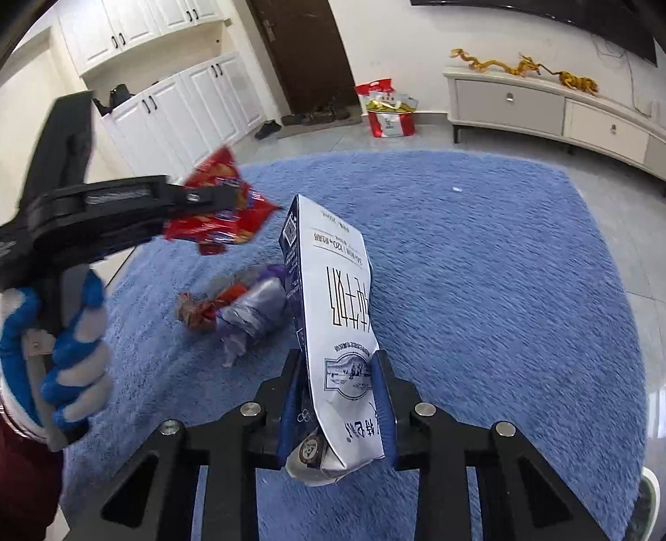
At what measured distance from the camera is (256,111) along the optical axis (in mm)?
2223

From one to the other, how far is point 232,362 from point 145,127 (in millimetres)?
2002

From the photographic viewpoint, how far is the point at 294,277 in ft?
0.395

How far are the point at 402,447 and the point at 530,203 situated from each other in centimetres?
22.0

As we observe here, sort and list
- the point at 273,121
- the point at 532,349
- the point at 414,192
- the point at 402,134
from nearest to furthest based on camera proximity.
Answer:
the point at 532,349, the point at 414,192, the point at 402,134, the point at 273,121

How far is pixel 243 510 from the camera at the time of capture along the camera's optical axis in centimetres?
3.9

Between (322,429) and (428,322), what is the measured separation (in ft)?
0.295

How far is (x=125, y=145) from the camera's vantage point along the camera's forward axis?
1.248m

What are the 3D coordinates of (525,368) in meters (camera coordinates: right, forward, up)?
(0.102, 0.109, -0.050)

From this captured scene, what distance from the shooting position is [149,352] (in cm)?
19.8

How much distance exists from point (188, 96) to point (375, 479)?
2360 mm

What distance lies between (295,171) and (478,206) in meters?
0.223

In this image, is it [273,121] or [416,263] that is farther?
[273,121]

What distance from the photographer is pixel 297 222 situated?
5.14 inches

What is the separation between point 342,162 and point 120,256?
1970 mm

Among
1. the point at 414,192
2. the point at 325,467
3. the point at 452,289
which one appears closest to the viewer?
the point at 325,467

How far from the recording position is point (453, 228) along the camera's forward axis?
18.9cm

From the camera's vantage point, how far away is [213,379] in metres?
0.163

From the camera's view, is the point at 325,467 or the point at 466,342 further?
the point at 466,342

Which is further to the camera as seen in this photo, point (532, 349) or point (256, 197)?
point (256, 197)

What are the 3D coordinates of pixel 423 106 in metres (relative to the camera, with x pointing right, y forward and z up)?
(0.550, 1.382, 1.023)

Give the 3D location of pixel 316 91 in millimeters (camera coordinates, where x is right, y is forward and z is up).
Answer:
(-160, 2149, 1694)

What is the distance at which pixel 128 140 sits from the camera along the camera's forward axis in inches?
49.17
